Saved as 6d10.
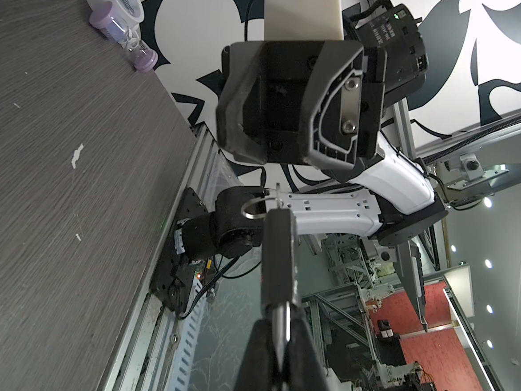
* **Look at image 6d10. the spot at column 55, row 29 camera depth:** 37.4 cm
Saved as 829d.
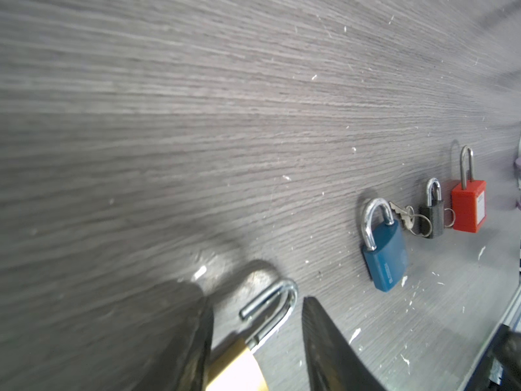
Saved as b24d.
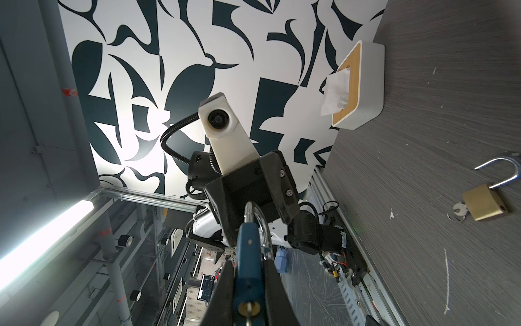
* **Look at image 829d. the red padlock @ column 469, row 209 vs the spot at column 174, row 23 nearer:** the spot at column 174, row 23
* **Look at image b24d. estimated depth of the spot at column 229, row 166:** 19.8 cm
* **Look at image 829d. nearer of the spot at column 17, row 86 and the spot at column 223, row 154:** the spot at column 17, row 86
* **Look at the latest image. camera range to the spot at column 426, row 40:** 33.5 cm
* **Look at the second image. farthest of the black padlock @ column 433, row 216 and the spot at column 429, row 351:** the spot at column 429, row 351
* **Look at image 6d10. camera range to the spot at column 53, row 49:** 36.2 cm
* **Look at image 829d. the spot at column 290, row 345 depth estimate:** 13.0 cm
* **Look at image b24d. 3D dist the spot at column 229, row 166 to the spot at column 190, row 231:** 34.8 cm
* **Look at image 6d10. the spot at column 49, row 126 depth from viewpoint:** 33.3 cm
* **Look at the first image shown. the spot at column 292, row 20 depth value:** 16.2 cm
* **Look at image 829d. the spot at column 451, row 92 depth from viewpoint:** 23.3 cm
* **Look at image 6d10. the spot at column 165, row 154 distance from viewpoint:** 53.1 cm
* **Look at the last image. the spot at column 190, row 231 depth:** 47.8 cm
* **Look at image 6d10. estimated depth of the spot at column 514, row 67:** 59.7 cm
